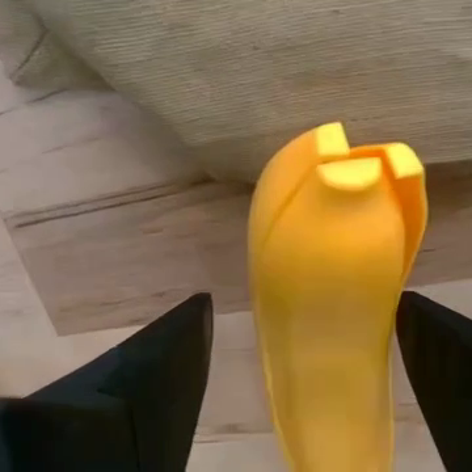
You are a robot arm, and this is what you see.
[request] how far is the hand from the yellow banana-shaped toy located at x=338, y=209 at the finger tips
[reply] I estimate 4.3 centimeters.
